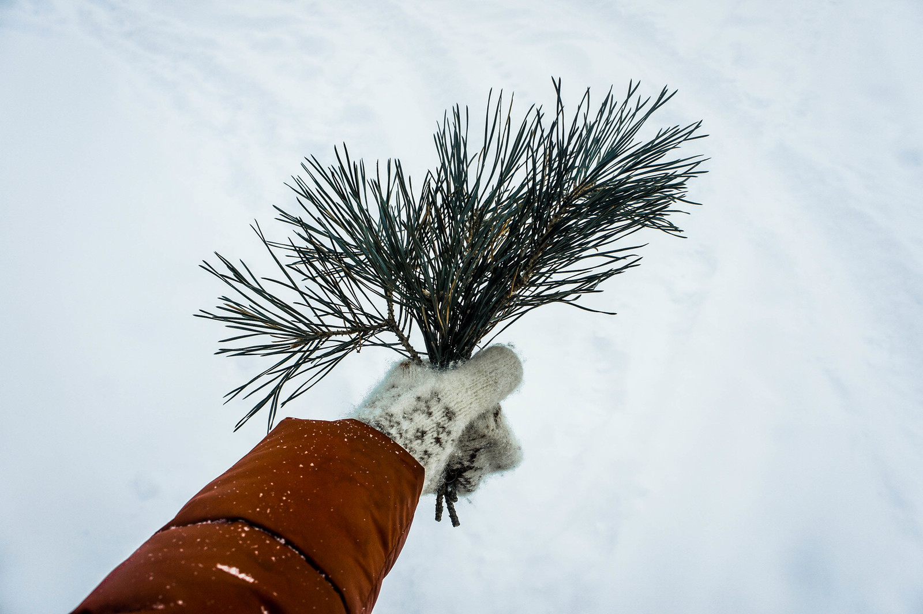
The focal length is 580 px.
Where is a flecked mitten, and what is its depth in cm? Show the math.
Position in the image: (445, 410)
Endpoints: (355, 418), (521, 381)
Size in pixels = sqrt((521 - 355)^2 + (418 - 381)^2) = 170 px
Physical size: about 12.5 cm
Depth = focal length * physical size / size in pixels = 580 * 12.5 / 170 = 42.6 cm
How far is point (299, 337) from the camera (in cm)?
42.2
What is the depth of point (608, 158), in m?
0.434
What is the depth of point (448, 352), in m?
0.451
